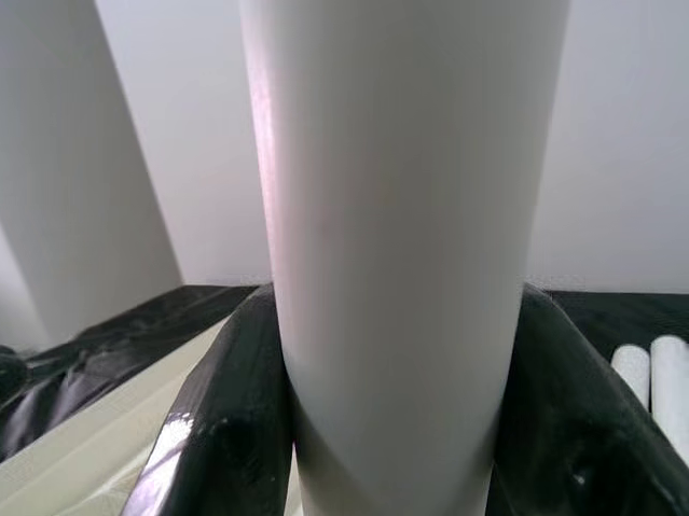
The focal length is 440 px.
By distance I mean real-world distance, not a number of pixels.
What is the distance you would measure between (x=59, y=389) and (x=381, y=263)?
0.62 metres

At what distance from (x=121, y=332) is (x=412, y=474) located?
79.9 centimetres

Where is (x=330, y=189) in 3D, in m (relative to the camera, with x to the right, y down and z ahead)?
(-0.002, -0.009, 0.054)

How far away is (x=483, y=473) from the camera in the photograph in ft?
0.22

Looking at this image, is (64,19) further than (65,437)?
Yes

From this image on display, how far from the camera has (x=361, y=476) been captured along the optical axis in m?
0.06

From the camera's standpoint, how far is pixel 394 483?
0.06 m

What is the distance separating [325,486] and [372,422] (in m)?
0.02

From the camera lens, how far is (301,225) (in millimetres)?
56

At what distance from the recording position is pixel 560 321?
0.211 feet

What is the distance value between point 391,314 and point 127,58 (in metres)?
0.90

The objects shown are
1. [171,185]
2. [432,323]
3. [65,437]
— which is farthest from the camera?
[171,185]

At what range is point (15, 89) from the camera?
0.86 metres

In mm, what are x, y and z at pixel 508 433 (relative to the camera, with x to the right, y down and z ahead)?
(24, 25, 63)

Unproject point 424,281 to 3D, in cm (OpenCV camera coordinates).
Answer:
(1.0, 0.3, 5.4)

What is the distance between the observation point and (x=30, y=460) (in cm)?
35.2

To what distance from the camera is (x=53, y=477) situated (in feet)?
1.10

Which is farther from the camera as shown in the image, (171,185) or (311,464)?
(171,185)

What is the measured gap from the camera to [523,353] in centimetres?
6.2

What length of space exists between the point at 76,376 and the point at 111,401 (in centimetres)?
19.8

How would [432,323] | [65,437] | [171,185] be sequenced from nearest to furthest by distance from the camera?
1. [432,323]
2. [65,437]
3. [171,185]

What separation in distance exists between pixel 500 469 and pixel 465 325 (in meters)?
0.03
